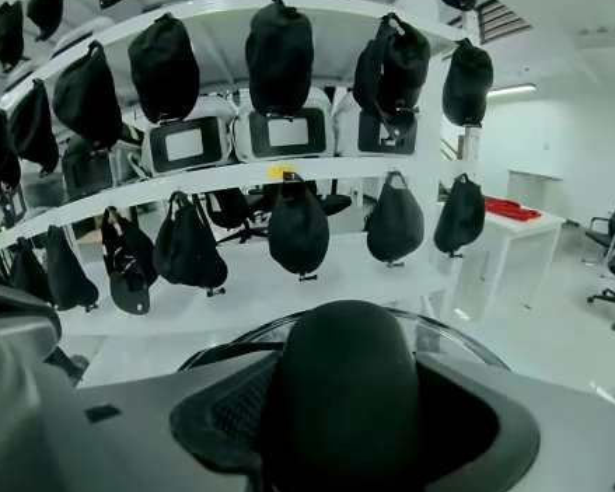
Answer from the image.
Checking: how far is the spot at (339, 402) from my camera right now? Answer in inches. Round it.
3 inches
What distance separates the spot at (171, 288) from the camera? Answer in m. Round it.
0.75 metres
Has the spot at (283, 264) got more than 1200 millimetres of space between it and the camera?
No
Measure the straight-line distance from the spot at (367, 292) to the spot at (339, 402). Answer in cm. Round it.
62 centimetres
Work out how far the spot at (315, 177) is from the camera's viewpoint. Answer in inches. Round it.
19 inches
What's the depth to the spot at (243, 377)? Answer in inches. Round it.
3 inches
